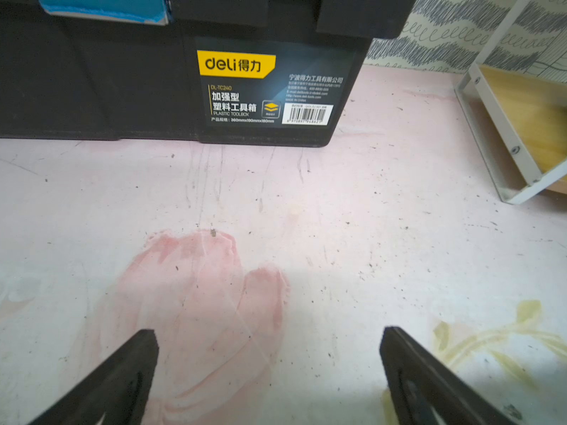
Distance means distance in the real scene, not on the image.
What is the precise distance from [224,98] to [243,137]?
40mm

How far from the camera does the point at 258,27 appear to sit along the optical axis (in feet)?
0.481

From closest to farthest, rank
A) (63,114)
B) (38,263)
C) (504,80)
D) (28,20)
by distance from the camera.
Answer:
1. (28,20)
2. (38,263)
3. (63,114)
4. (504,80)

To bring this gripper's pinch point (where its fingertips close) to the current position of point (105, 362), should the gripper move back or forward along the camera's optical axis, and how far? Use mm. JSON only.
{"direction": "back", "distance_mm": 25}

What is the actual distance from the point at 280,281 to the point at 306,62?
146mm

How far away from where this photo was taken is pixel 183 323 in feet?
0.463

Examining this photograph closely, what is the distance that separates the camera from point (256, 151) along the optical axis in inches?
9.06

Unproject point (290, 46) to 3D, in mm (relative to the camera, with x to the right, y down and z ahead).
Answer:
(4, -105, 159)

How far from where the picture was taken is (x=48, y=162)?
185 millimetres

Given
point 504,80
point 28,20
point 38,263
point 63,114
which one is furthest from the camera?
point 504,80

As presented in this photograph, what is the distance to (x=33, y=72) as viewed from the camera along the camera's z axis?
0.148m

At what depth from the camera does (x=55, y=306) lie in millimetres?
134

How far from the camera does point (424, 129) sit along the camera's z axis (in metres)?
0.292

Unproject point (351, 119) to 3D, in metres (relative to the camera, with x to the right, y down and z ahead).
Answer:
(0.078, -0.101, 0.281)

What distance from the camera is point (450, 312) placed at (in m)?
0.173

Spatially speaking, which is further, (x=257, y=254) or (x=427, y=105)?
(x=427, y=105)

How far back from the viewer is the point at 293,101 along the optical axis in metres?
0.194

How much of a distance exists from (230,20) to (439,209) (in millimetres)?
218

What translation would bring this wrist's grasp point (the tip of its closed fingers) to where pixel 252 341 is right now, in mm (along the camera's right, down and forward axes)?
(-13, 23, 46)

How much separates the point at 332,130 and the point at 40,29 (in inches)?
8.40

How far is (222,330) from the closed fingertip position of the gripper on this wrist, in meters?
0.059

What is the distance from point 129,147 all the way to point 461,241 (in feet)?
0.977

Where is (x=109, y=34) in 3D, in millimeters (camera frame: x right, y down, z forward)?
(-106, -102, 136)

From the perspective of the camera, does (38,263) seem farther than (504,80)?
No

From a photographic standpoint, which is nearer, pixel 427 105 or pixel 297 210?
pixel 297 210

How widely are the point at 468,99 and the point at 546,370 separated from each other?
0.313 metres

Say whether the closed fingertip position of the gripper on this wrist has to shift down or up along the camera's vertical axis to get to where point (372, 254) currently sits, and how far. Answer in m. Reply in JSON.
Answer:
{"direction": "up", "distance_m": 0.019}
